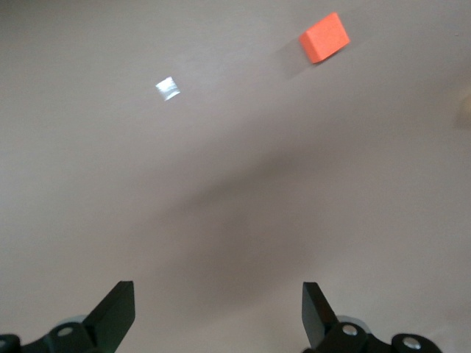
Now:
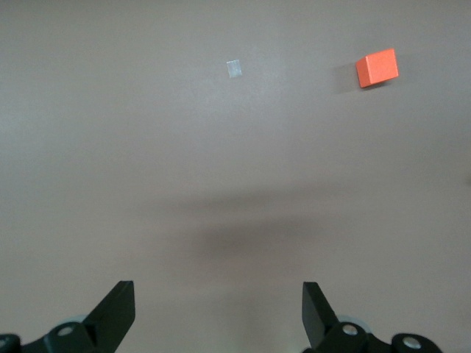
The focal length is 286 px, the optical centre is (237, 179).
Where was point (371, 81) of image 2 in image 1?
[321, 56]
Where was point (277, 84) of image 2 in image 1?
[220, 90]
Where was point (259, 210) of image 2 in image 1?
[246, 225]
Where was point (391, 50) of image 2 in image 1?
[334, 14]
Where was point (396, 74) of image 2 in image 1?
[347, 40]
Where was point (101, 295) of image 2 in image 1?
[119, 352]
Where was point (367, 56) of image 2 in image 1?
[309, 31]
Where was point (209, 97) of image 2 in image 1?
[152, 127]
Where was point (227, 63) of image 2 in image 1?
[158, 85]
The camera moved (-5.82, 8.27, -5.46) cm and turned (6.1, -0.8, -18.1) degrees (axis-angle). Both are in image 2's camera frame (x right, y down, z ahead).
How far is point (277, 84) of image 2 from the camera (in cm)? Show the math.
In image 1: (220, 90)
Lens distortion: small
With the camera's turn undone = (220, 90) rotated by (-6.1, 0.8, 18.1) degrees = (247, 122)
Disparity in y = 122 − 84 = 38 px
Pixels from centre = 122 − 179 = -57 px
Depth = (focal length × move down − pixels from centre × move ahead) ÷ disparity = (286 × 8.27 − (-57) × (-5.46)) ÷ 38 = (2365.22 − 311.22) ÷ 38 = 2054 ÷ 38 = 54.1 cm
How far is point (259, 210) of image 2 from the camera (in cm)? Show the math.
In image 1: (246, 225)
Lens distortion: small
With the camera's turn undone = (246, 225) rotated by (-6.1, 0.8, 18.1) degrees = (230, 258)
Disparity in y = 258 − 210 = 48 px
Pixels from centre = 258 − 179 = 79 px
Depth = (focal length × move down − pixels from centre × move ahead) ÷ disparity = (286 × 8.27 − 79 × (-5.46)) ÷ 48 = (2365.22 − (-431.34)) ÷ 48 = 2796.56 ÷ 48 = 58.3 cm
